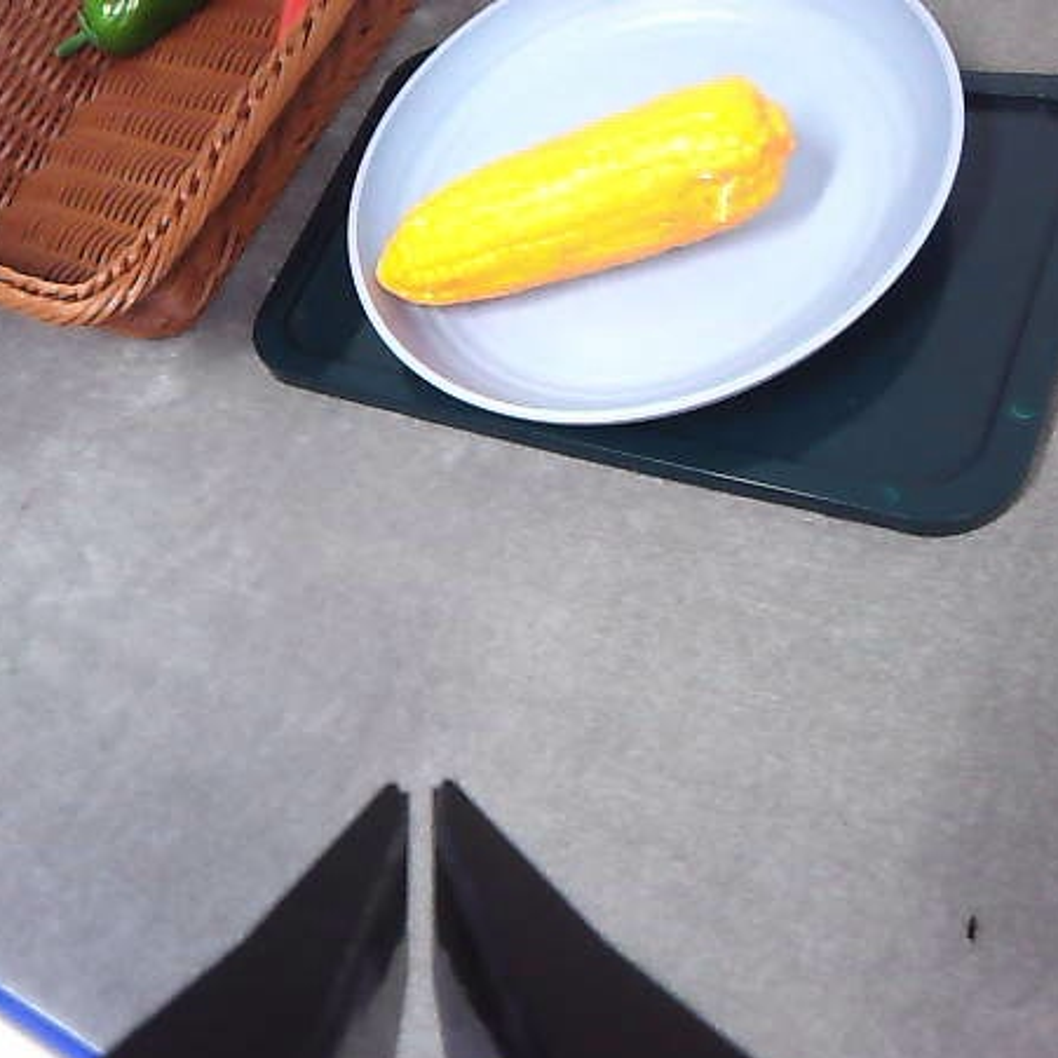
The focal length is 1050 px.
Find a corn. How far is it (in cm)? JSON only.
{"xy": [589, 191], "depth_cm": 32.5}
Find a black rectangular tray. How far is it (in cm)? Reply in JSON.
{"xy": [958, 350], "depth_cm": 30.9}
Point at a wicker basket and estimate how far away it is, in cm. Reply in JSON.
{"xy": [1, 177], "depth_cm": 51.2}
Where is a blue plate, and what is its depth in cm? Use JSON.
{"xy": [866, 141], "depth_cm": 33.5}
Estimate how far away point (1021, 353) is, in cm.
30.0
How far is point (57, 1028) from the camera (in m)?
0.33
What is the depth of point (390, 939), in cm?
9.5
